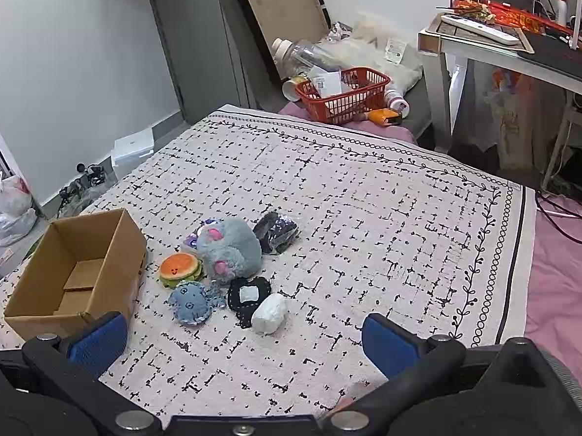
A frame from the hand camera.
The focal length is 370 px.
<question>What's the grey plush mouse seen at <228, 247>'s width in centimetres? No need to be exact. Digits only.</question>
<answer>8</answer>
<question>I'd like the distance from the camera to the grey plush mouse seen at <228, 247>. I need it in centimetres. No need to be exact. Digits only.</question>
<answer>46</answer>
